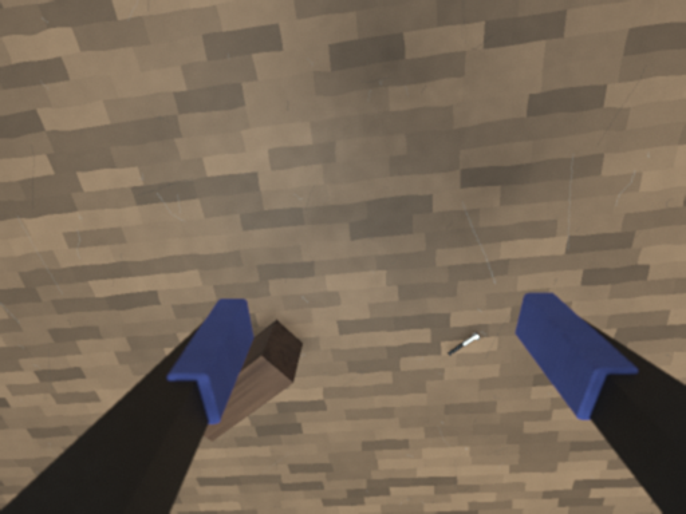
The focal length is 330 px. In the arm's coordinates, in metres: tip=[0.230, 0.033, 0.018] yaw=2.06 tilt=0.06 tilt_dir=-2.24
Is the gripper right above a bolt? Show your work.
Bolt: at (465, 343)
Going straight down, the gripper lands at: (371, 236)
Error right in the image ≈ 0.056 m
Error up in the image ≈ -0.067 m
Image right, in the arm's axes = (cos(yaw), sin(yaw)) = (cos(2.06), sin(2.06)) = (-0.470, 0.883)
Image up, in the arm's axes = (-sin(yaw), cos(yaw)) = (-0.883, -0.470)
Move = error right × image right + error up × image up = 0.056 × (-0.470, 0.883) + (-0.067) × (-0.883, -0.470) = (0.033, 0.081) m
Target = tip + move = (0.230, 0.033) + (0.033, 0.081) = (0.263, 0.114) m
Distance to move = √(0.033² + 0.081²) = 0.087 m
Lined up (within 0.02 m)? 0.087 ≥ 0.02, so no
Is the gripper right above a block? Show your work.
Block: at (260, 375)
Going straight down, the gripper lands at: (371, 236)
Error right in the image ≈ -0.060 m
Error up in the image ≈ -0.064 m
Image right, in the arm's axes = (cos(yaw), sin(yaw)) = (cos(2.06), sin(2.06)) = (-0.470, 0.883)
Image up, in the arm's axes = (-sin(yaw), cos(yaw)) = (-0.883, -0.470)
Move = error right × image right + error up × image up = -0.060 × (-0.470, 0.883) + (-0.064) × (-0.883, -0.470) = (0.085, -0.023) m
Target = tip + move = (0.230, 0.033) + (0.085, -0.023) = (0.315, 0.010) m
Distance to move = √(0.085² + (-0.023)²) = 0.088 m
Lined up (within 0.02 m)? 0.088 ≥ 0.02, so no
